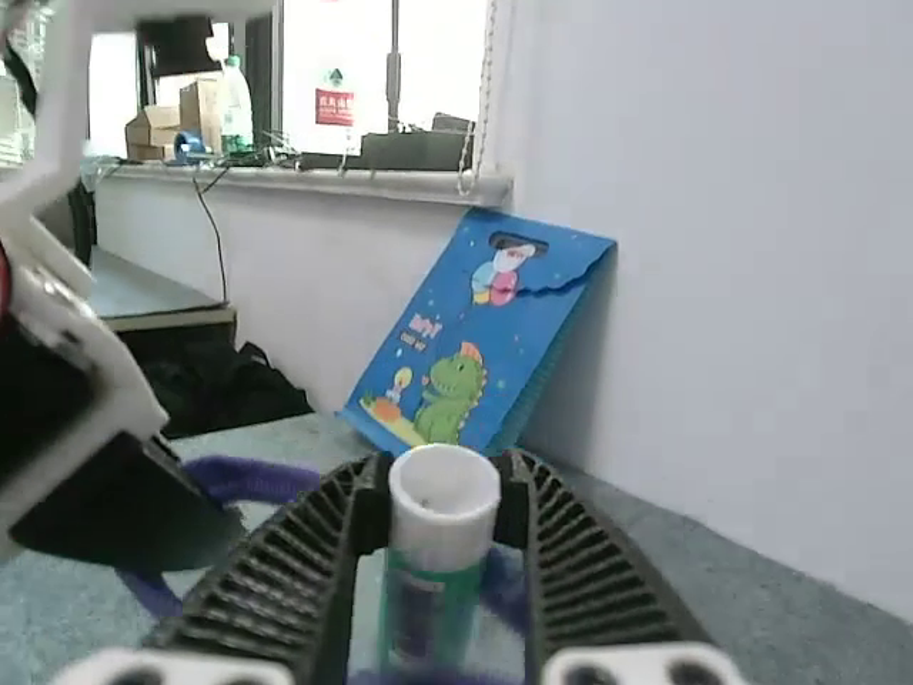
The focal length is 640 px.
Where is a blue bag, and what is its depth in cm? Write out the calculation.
Position in the image: (478, 336)
Edges: (423, 437), (531, 222)
Size in pixels = √((531 - 423)² + (437 - 222)²) = 241 px
Real size ≈ 22.9 cm
Depth = focal length × real size / size in pixels = 640 × 22.9 / 241 = 60.8 cm
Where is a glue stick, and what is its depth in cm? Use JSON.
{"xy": [440, 533], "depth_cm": 11.1}
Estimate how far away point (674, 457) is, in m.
0.532
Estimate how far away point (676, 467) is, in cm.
53.1
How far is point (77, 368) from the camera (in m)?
0.120
